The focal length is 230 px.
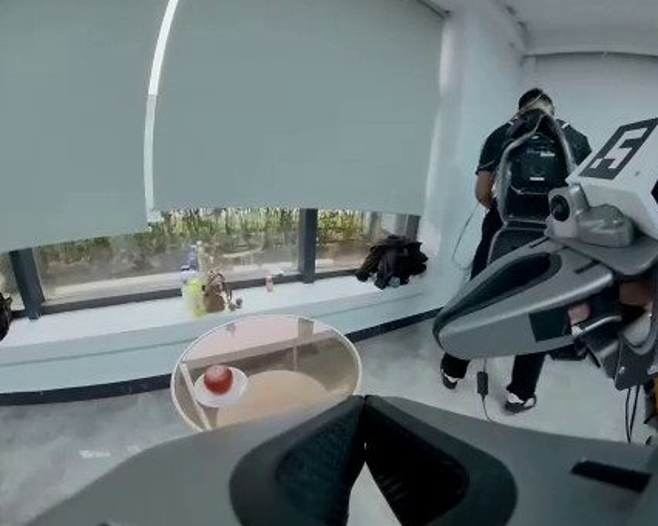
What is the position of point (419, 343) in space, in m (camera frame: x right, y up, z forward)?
(0.721, -0.648, 1.713)

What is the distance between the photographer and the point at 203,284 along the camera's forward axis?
1.389 meters

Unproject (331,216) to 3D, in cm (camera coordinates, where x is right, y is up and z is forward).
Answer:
(1.4, 35.6, 178.6)

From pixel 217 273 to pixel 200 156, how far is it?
24.92 inches

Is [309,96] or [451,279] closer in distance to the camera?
[309,96]

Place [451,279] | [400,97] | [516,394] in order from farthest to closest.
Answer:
[451,279]
[400,97]
[516,394]

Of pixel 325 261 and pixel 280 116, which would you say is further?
pixel 325 261

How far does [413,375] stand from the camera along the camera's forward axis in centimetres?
137.1

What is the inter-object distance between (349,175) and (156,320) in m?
1.441

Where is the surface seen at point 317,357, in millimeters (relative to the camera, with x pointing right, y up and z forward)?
(-52, -367, 870)

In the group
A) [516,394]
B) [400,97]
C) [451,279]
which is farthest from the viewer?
[451,279]

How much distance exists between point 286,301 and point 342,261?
0.694 m

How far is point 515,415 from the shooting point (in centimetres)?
95.2

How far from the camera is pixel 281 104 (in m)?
1.233

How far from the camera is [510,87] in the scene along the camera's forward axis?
166.0 centimetres

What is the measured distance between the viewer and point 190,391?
624 mm

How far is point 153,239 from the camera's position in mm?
1331

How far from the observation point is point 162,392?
1.136 metres

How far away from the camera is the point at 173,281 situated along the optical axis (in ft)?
4.618

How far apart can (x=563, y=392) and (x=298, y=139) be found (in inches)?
98.79

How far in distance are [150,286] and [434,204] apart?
2.178 m

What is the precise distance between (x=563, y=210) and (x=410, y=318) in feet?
6.493
